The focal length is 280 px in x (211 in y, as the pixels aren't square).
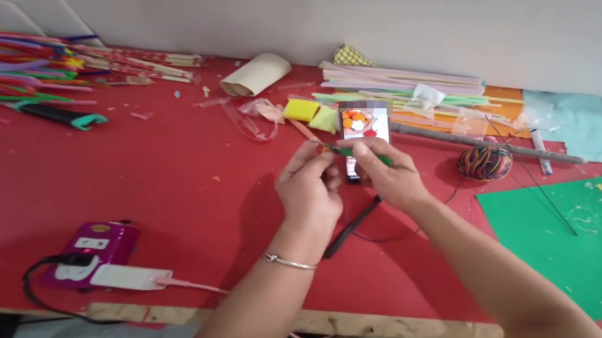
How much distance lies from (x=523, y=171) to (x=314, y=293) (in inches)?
16.48

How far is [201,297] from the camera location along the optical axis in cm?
35.7

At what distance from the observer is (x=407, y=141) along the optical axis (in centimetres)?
44.7

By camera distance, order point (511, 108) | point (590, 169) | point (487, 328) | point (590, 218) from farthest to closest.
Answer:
point (511, 108)
point (590, 169)
point (590, 218)
point (487, 328)

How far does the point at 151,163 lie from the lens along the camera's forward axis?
0.499m

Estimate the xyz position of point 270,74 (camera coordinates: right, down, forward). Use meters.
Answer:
(-0.042, -0.217, 0.552)

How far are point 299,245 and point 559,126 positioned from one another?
546mm

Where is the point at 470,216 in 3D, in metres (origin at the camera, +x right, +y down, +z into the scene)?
(0.258, 0.094, 0.365)

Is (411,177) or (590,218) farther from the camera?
(590,218)

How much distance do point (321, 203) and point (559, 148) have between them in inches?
18.38

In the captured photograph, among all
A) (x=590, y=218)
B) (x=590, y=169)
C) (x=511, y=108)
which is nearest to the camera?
(x=590, y=218)

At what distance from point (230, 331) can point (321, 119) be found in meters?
0.405

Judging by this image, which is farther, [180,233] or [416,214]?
[180,233]

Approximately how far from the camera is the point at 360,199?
15.66 inches

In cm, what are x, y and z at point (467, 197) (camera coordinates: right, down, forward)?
(26.4, 5.8, 38.6)

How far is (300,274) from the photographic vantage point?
11.13 inches

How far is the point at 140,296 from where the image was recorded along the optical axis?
37.0 centimetres

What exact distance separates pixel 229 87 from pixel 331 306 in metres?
0.495

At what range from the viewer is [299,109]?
1.672 ft

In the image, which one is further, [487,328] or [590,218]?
[590,218]

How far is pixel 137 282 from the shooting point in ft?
1.072

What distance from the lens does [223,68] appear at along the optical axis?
620 mm

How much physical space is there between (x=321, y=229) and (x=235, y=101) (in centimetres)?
37.2
